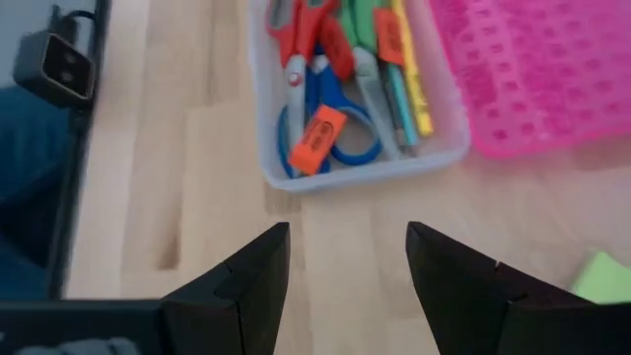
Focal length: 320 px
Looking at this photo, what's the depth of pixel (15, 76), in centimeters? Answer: 24.3 centimeters
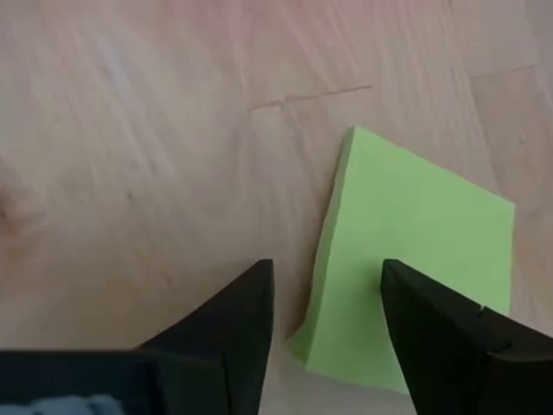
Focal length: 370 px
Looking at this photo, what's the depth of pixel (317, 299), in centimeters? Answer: 10.9 centimeters
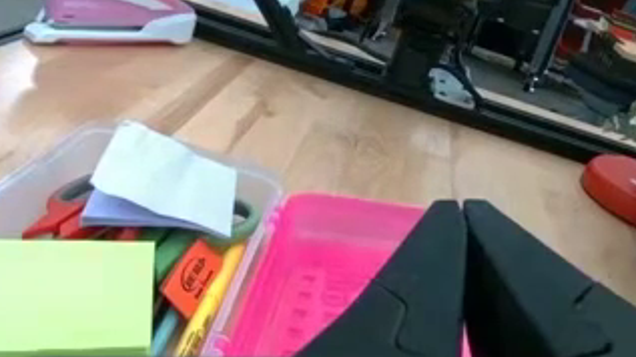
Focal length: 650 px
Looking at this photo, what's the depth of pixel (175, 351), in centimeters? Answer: 31.8 centimeters
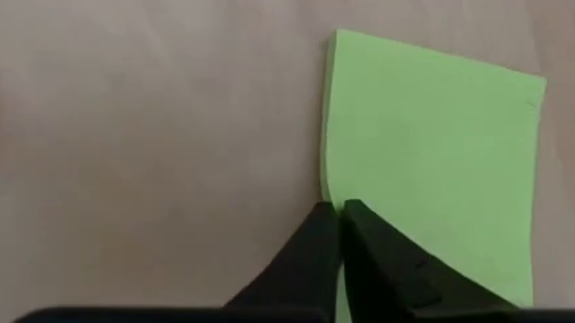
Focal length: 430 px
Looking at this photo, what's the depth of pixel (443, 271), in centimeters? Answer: 6.9 centimeters
